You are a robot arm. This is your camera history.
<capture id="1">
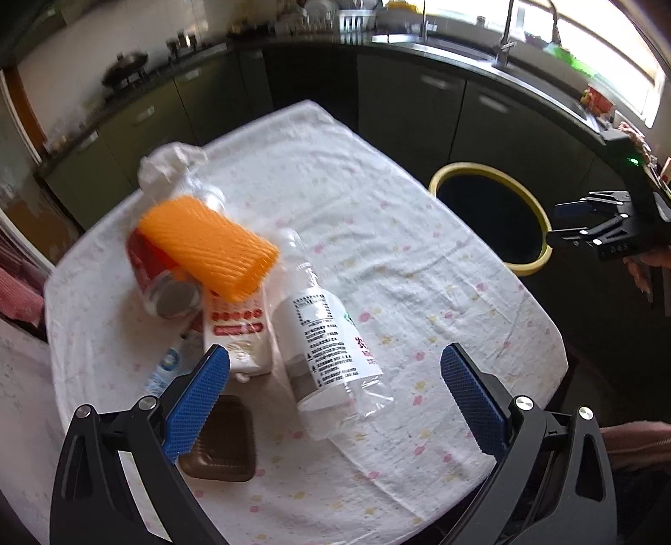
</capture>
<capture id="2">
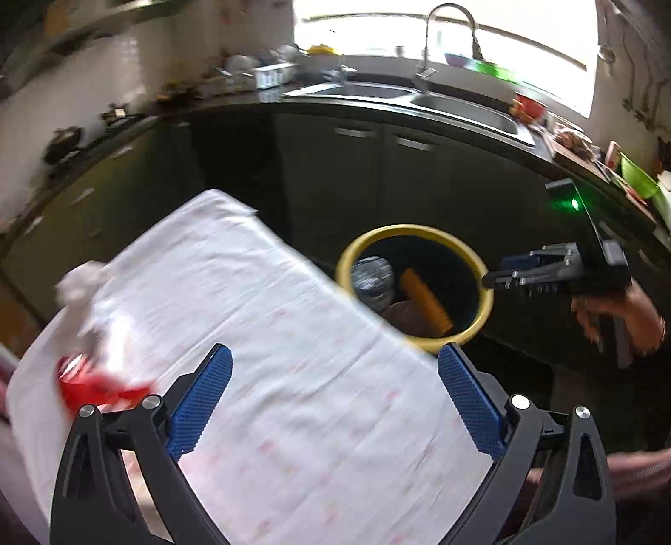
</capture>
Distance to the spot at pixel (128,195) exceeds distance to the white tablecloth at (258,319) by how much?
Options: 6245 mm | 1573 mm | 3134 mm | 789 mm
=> 789 mm
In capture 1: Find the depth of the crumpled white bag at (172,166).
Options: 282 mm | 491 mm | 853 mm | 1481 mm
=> 282 mm
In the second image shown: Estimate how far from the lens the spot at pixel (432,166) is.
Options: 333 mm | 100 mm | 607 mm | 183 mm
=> 607 mm
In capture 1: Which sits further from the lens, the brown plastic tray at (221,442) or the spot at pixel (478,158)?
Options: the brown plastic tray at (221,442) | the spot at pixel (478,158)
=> the spot at pixel (478,158)
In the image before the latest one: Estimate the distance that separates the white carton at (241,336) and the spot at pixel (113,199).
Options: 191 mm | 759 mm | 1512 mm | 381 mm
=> 1512 mm
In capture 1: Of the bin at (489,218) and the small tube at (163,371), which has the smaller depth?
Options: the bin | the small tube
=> the small tube
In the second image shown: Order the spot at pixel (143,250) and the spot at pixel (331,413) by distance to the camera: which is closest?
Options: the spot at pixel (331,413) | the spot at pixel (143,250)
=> the spot at pixel (331,413)
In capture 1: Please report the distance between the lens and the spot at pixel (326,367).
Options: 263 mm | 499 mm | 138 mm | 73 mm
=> 138 mm
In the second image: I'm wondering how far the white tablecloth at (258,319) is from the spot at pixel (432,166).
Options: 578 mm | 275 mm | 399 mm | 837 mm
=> 578 mm
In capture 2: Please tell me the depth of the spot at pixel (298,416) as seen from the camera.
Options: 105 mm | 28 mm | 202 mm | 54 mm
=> 202 mm
